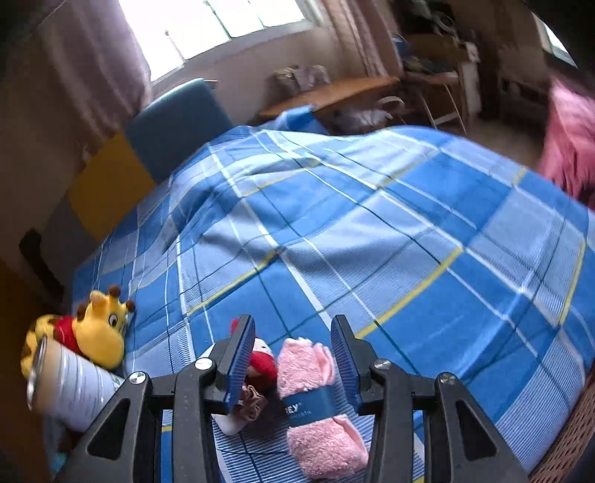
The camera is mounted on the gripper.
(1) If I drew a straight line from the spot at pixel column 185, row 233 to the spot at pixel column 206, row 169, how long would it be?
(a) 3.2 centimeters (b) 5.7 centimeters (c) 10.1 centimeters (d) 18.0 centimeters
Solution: d
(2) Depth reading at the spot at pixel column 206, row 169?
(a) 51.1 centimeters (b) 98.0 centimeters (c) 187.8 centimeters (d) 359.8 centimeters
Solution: a
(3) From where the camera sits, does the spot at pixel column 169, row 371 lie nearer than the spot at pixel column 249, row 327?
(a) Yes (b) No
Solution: b
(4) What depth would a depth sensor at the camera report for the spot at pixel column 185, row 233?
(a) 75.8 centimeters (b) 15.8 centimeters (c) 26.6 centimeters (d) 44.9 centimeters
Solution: d
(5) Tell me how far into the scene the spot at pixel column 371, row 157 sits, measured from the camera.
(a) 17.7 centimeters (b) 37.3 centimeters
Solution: b
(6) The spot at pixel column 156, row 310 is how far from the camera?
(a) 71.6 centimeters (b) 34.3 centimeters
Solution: b
